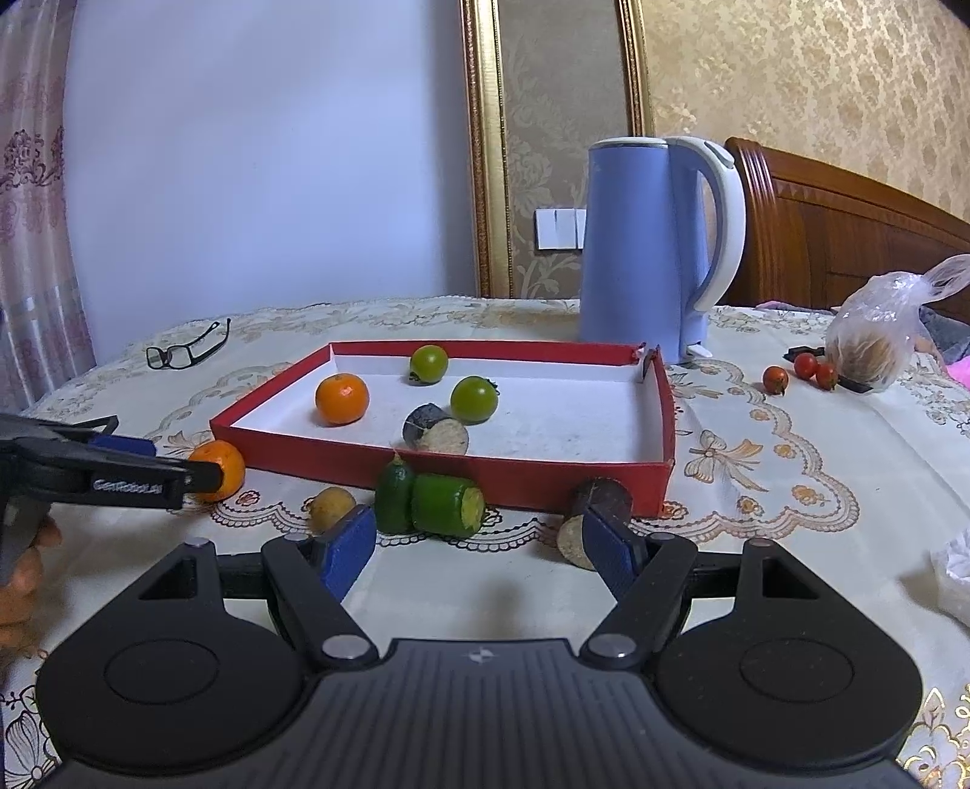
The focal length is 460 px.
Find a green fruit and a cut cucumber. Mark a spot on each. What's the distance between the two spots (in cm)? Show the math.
Green fruit: at (473, 396), depth ≈ 33.3 cm
Cut cucumber: at (446, 505), depth ≈ 22.2 cm
Difference across the image ≈ 5.7 cm
Depth difference = 33.3 − 22.2 = 11.1 cm
Total distance = √(difference across the image² + depth difference²) = √(5.7² + 11.1²) = 12.5 cm
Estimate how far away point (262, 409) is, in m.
0.357
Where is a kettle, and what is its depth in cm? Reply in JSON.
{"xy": [652, 286], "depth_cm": 41.0}
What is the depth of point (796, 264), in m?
0.890
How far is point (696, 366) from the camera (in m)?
0.430
